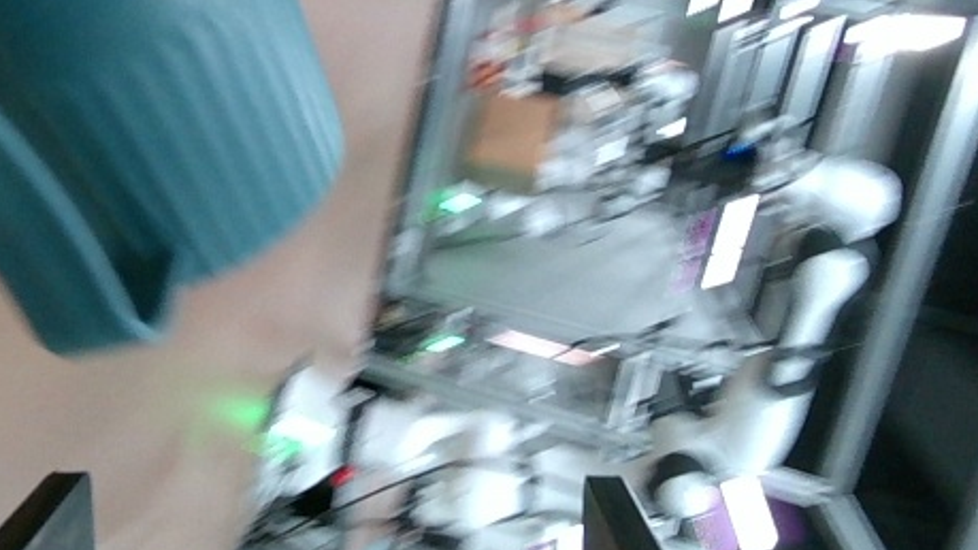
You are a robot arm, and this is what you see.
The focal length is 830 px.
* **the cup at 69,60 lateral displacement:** left: 0.04 m
